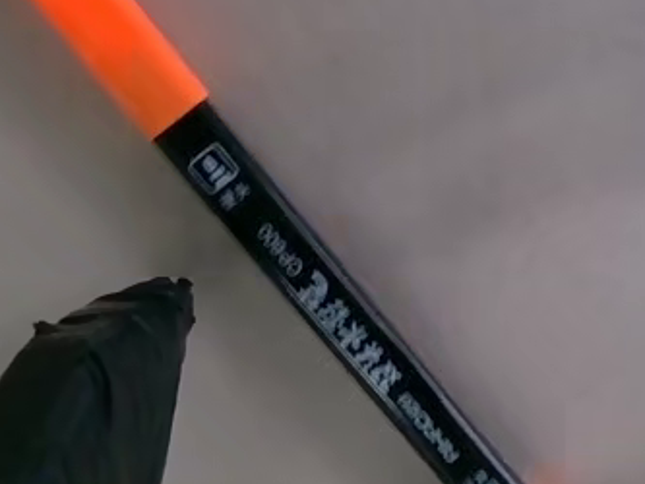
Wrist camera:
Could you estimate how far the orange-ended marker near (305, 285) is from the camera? 11.0 cm.
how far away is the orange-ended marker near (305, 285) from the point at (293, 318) 0.9 cm.
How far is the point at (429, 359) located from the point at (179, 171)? 4.8 cm.
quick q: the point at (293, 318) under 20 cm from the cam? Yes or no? Yes.
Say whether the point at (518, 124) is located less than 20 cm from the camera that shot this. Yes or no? Yes.
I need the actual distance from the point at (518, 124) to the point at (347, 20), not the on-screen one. 3.0 cm.
